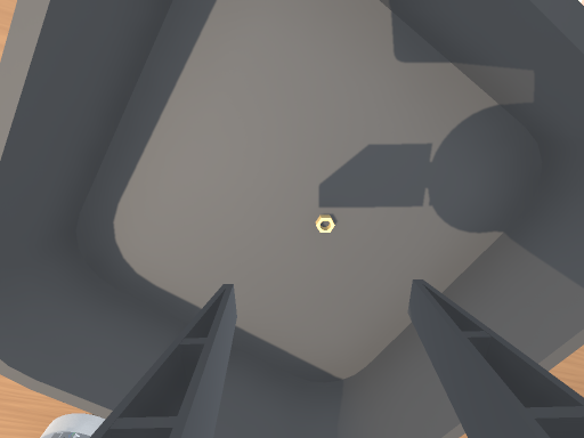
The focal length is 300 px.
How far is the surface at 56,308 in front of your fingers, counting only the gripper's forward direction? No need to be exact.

2 inches

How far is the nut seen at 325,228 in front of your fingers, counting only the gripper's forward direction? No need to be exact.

3 inches

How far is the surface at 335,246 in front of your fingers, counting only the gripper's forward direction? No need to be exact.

3 inches

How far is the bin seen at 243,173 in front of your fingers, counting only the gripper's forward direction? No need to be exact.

3 inches

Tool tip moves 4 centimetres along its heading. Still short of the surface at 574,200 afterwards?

Yep

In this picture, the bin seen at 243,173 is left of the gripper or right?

Left

